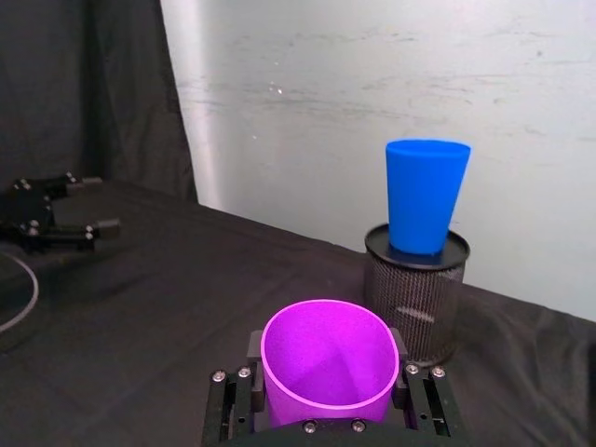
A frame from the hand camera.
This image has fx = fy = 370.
How about the blue cup at (425, 168), does it exceed 7 cm across? True or false?
false
How long is the blue cup at (425, 168), measured along its longest visible side? In cm, please.
9.6
Calculate the distance from the blue cup at (425, 168) to the purple cup at (330, 356). In cm, please.
15.3
which is nearer, the purple cup at (330, 356) or the blue cup at (425, 168)
purple cup
